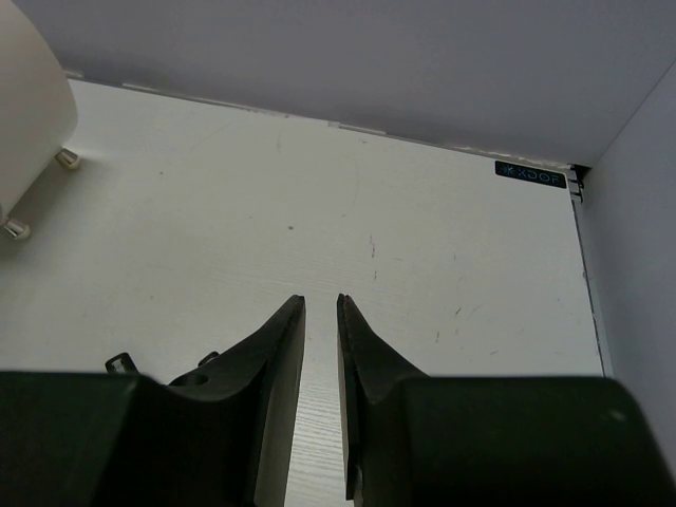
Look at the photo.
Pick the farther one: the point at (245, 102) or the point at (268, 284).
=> point at (245, 102)
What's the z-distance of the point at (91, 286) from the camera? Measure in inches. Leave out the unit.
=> 19
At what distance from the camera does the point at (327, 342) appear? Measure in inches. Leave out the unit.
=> 18
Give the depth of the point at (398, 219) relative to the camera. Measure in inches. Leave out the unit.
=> 22
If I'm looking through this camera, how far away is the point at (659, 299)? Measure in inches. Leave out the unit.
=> 18
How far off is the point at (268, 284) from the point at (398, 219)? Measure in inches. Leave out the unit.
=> 8
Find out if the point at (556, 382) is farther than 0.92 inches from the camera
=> Yep
